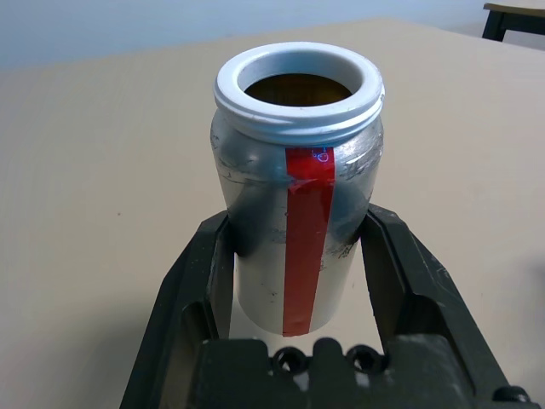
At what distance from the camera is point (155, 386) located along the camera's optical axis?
6.3 cm

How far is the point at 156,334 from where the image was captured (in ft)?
0.238

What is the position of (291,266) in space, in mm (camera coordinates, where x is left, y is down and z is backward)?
(-5, 20, -108)

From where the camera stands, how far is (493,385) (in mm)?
60

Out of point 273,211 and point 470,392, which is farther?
point 273,211

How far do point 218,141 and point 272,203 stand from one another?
0.075ft

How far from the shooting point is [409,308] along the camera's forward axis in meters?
0.080

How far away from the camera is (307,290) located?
0.117 meters

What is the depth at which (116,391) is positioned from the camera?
171 mm

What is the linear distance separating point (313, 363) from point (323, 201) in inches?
1.71

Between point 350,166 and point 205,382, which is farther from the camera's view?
point 350,166

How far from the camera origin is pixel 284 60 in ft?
0.340

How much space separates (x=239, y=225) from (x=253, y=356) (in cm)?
4.9

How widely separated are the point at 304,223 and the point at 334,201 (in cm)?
1.1

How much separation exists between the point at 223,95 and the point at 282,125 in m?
0.018

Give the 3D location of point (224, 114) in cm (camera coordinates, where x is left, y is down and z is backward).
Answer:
(1.3, -2.3, -8.7)

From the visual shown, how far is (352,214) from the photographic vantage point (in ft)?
0.325

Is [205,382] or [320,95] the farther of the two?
[320,95]

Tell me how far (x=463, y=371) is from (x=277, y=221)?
5.5 cm

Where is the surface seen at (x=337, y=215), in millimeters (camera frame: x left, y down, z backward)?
(-18, 3, -96)

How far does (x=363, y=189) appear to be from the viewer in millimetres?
96
